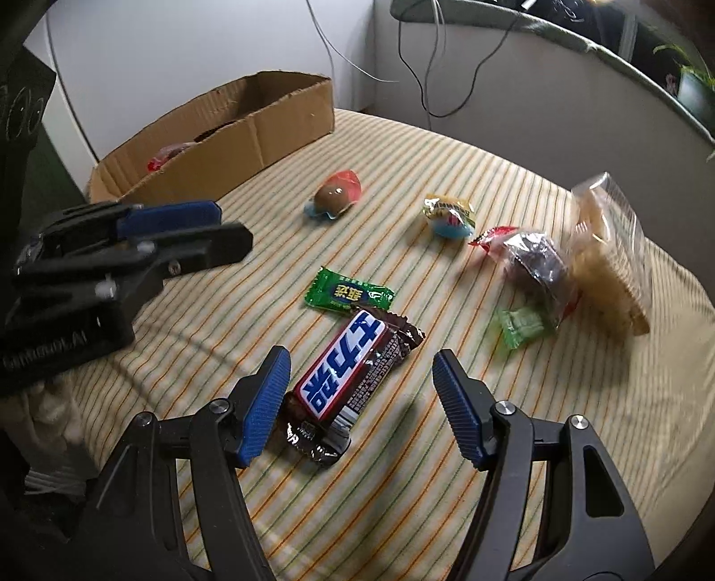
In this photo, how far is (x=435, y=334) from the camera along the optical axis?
0.145m

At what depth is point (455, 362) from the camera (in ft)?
0.327

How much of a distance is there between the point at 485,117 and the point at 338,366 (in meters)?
0.602

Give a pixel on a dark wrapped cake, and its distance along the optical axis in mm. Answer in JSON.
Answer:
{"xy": [536, 264], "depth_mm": 135}

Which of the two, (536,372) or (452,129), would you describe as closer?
(536,372)

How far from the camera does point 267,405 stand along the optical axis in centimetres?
8.3

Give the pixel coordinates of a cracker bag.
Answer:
(607, 250)

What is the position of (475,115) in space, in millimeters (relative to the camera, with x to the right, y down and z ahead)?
(255, -366, 485)

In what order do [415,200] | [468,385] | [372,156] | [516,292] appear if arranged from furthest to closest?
[372,156], [415,200], [516,292], [468,385]

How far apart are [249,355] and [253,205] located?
12.9 cm

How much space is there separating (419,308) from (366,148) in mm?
174

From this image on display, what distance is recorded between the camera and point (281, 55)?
338 mm

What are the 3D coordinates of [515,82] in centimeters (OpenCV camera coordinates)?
(30.8, -39.3, 37.1)

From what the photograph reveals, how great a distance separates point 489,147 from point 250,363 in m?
0.629

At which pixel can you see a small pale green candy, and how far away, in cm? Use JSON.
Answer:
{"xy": [523, 328], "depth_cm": 13.7}

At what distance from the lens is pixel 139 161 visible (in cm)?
23.5

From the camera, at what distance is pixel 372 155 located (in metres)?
0.239

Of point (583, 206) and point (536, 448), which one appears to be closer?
point (536, 448)

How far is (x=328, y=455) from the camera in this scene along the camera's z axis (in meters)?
0.107

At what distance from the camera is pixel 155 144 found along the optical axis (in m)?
0.241
